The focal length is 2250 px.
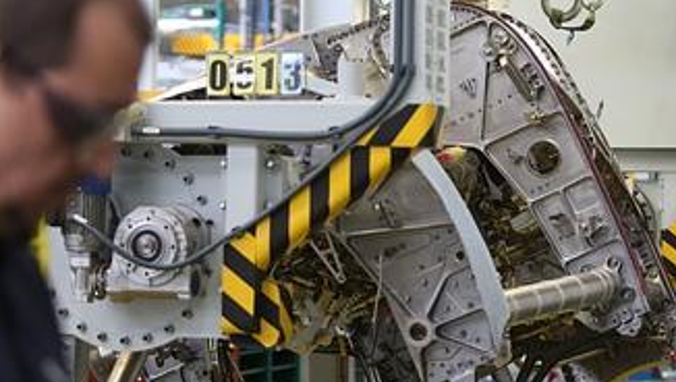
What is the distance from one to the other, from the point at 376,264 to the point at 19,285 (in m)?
6.22

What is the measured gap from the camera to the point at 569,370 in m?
10.6

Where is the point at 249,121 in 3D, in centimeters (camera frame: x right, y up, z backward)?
(-28, 22, -718)

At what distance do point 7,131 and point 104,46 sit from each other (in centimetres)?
12

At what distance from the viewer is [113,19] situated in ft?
6.79

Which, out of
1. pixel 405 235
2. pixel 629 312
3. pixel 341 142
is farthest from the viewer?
pixel 629 312

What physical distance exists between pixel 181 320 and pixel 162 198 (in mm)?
407

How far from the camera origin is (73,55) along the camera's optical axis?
2.05m

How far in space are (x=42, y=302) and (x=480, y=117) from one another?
7.69 metres

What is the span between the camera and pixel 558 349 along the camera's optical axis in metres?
10.5

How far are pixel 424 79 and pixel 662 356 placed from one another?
397 centimetres

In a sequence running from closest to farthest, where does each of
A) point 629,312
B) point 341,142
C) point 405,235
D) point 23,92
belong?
point 23,92 → point 341,142 → point 405,235 → point 629,312

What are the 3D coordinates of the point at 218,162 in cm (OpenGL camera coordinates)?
(-39, 9, -734)

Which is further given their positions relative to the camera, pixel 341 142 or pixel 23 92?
pixel 341 142

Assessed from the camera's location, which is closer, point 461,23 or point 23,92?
point 23,92

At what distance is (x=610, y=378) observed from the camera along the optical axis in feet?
34.9

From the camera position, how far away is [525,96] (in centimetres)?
986

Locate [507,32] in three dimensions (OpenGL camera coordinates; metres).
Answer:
(0.73, 0.69, -9.77)

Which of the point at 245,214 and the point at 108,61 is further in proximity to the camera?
the point at 245,214

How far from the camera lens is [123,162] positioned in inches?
297

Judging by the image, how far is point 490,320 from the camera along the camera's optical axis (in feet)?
27.2

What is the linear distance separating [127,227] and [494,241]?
3477mm

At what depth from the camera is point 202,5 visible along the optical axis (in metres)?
29.5
